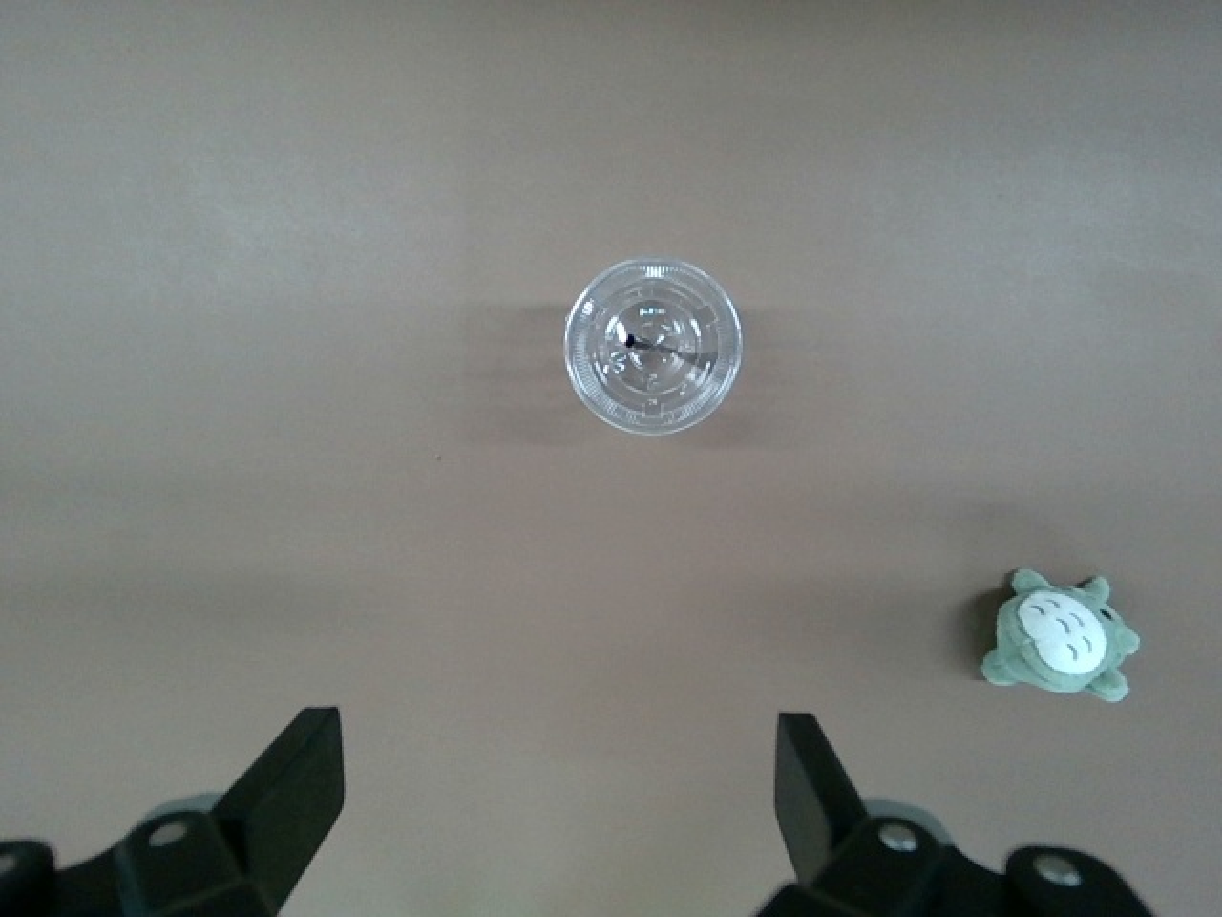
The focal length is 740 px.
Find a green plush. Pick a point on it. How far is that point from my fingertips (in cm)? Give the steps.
Where the fingertips would meet: at (567, 730), depth ~ 16.4 cm
Green plush: at (1062, 640), depth ~ 52.8 cm
Ahead = object depth - fingertip depth = 52.8 - 16.4 = 36.4 cm
Right of the fingertips ~ 33.3 cm
Down from the fingertips ~ 7.0 cm
Straight-line distance = sqrt(ahead**2 + right**2 + down**2) = sqrt(36.4**2 + 33.3**2 + 7.0**2) = 49.8 cm
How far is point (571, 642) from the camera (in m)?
0.597
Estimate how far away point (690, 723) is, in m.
0.610
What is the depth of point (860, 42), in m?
0.515
